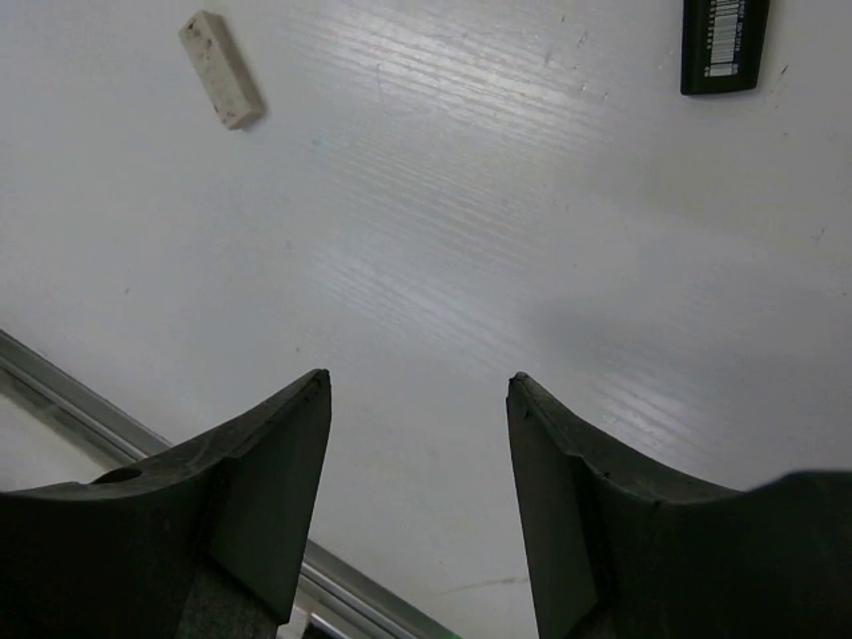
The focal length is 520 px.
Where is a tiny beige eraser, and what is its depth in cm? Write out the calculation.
Position in the image: (217, 60)
Edges: (201, 79), (242, 59)
Size in the image = sqrt((242 - 201)^2 + (79 - 59)^2) = 46 px
Actual size: about 2.3 cm
Depth = focal length * actual size / size in the image = 520 * 2.3 / 46 = 26.0 cm
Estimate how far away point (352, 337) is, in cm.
29.0
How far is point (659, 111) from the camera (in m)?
0.196
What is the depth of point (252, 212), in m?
0.292
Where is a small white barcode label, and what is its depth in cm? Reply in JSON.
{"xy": [726, 20], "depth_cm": 17.0}
